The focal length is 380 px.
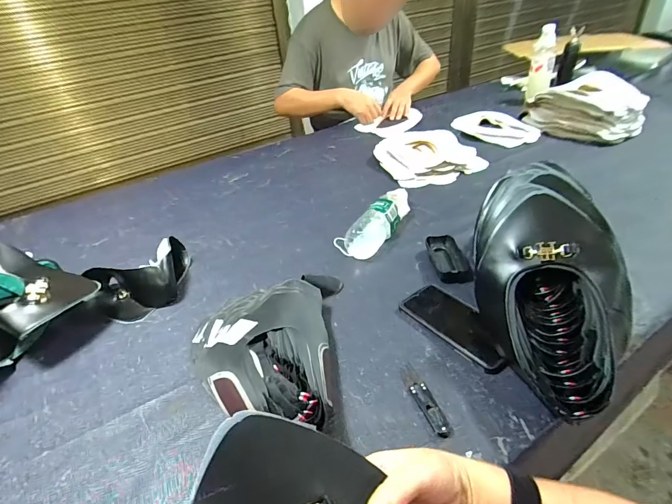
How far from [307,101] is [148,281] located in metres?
0.889

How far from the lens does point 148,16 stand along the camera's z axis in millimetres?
1836

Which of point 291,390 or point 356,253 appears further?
point 356,253

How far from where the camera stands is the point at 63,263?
74.6 centimetres

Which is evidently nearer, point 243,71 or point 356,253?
point 356,253

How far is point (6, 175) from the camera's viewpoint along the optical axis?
1807mm

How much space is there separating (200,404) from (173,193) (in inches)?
25.50

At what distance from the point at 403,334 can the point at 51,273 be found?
55.2cm

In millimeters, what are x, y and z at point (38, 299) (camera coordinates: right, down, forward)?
(-423, 68, 539)

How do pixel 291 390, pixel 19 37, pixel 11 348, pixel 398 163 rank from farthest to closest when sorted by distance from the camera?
1. pixel 19 37
2. pixel 398 163
3. pixel 11 348
4. pixel 291 390

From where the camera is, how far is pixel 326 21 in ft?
4.134

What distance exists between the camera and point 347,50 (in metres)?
1.295

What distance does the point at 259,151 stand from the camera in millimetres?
1143

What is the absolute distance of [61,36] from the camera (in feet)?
5.683

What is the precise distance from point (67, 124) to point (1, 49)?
1.199 feet

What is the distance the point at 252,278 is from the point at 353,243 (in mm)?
192

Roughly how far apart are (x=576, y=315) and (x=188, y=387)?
482 mm

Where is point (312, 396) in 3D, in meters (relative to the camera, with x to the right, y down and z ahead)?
(-0.025, 0.149, 0.391)

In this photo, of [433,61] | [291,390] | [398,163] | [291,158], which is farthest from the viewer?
[433,61]

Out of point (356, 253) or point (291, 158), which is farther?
point (291, 158)

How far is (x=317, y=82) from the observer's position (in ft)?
4.381

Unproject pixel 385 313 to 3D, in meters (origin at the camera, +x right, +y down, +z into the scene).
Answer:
(0.076, 0.094, 0.580)

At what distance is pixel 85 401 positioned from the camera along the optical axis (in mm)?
488
